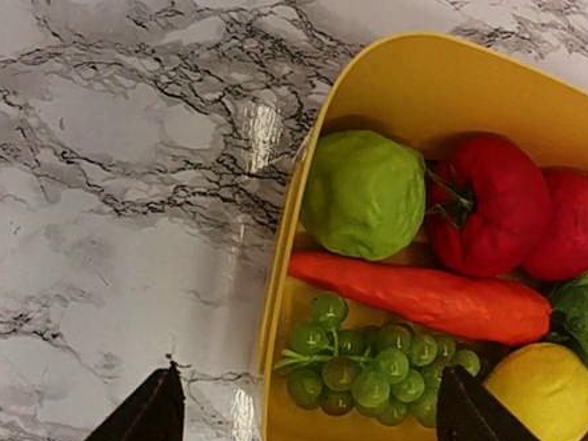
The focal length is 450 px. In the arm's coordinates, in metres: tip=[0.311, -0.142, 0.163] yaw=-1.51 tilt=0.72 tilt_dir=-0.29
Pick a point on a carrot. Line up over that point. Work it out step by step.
Carrot: at (431, 296)
Spot straight below the gripper: (228, 318)
Error right in the picture ~ 0.106 m
Error up in the picture ~ 0.010 m
Picture right, in the arm's axes = (cos(yaw), sin(yaw)) = (cos(-1.51), sin(-1.51)) = (0.061, -0.998)
Picture up, in the arm's axes = (-sin(yaw), cos(yaw)) = (0.998, 0.061)
Move = error right * picture right + error up * picture up = 0.106 * (0.061, -0.998) + 0.010 * (0.998, 0.061) = (0.016, -0.105) m
New position = tip + move = (0.311, -0.142) + (0.016, -0.105) = (0.327, -0.247) m
Distance to move = sqrt(0.016**2 + (-0.105)**2) = 0.106 m
Lined up before moving (within 0.02 m)? 0.106 >= 0.02, so no
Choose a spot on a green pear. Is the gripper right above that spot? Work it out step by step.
Green pear: at (364, 191)
Spot straight below the gripper: (228, 318)
Error right in the picture ~ 0.054 m
Error up in the picture ~ 0.063 m
Picture right, in the arm's axes = (cos(yaw), sin(yaw)) = (cos(-1.51), sin(-1.51)) = (0.061, -0.998)
Picture up, in the arm's axes = (-sin(yaw), cos(yaw)) = (0.998, 0.061)
Move = error right * picture right + error up * picture up = 0.054 * (0.061, -0.998) + 0.063 * (0.998, 0.061) = (0.066, -0.050) m
New position = tip + move = (0.311, -0.142) + (0.066, -0.050) = (0.377, -0.192) m
Distance to move = sqrt(0.066**2 + (-0.050)**2) = 0.083 m
Lined up (within 0.02 m)? 0.083 >= 0.02, so no
